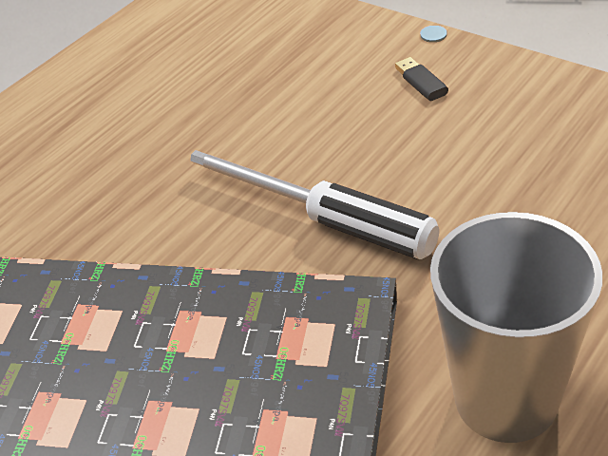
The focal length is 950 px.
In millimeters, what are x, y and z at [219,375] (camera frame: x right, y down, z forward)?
(-39, 68, 436)

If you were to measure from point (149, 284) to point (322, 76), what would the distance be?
21.4 cm

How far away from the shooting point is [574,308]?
392 millimetres

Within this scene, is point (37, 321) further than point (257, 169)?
No

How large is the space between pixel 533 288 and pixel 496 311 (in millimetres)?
22

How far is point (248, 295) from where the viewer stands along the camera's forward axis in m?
0.47

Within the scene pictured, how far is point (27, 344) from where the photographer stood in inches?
18.21

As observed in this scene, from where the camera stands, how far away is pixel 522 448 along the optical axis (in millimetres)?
411

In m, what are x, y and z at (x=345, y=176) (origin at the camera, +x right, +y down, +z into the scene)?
(0.024, -0.030, 0.553)

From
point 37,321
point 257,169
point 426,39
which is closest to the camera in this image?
point 37,321

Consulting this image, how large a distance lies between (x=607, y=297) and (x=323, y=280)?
0.14 m

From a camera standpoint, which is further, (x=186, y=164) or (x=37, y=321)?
(x=186, y=164)

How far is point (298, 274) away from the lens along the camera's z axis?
0.48 metres

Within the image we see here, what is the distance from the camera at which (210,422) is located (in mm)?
418

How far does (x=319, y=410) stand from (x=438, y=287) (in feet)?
0.28

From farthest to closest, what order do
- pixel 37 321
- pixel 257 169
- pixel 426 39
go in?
pixel 426 39 → pixel 257 169 → pixel 37 321

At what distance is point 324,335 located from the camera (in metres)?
0.45

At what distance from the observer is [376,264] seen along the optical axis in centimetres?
49.9

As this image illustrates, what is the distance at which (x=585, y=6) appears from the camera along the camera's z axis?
2.13 metres

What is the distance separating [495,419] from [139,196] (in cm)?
25.9

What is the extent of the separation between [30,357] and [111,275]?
0.06 meters

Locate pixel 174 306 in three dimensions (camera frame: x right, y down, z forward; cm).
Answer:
(-6.4, 3.9, 47.0)
